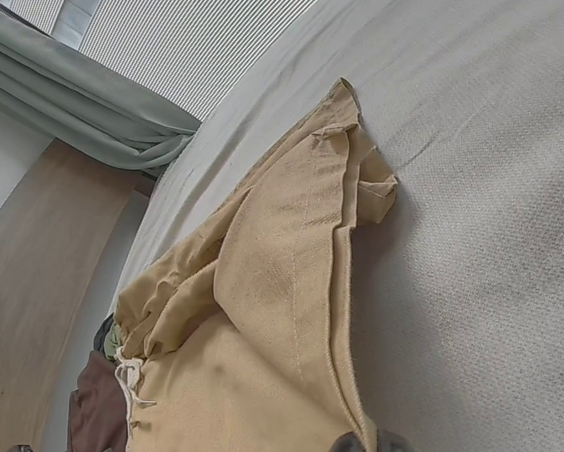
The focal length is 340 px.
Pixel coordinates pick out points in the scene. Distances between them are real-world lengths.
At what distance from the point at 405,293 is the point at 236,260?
0.333 feet

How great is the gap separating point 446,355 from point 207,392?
20.3cm

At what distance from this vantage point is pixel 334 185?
0.554 ft

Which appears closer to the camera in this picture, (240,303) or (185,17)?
(240,303)

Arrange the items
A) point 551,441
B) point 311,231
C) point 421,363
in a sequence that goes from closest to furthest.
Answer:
point 551,441 < point 421,363 < point 311,231

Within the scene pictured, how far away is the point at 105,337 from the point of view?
55.7cm

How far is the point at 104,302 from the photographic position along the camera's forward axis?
1096 millimetres

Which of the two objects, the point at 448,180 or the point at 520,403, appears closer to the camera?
the point at 520,403

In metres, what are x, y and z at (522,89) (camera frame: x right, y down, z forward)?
(0.125, -0.078, 0.145)

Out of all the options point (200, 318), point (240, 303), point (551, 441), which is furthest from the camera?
point (200, 318)

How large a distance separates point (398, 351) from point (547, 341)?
68mm

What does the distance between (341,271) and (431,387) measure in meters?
0.061

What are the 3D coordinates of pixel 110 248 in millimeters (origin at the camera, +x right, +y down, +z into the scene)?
(-630, 72, 1210)

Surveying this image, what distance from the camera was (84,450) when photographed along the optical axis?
43.9 cm

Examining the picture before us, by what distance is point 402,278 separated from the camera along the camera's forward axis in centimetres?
15.9

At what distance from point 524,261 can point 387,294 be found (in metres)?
0.071

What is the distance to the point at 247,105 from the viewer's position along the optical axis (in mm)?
722

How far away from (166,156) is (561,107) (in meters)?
1.350

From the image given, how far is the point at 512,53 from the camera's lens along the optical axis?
0.164m

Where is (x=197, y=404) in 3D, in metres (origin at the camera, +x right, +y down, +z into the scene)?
(-0.077, 0.146, 0.264)

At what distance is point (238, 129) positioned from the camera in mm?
622

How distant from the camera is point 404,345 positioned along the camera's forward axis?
14.0 cm
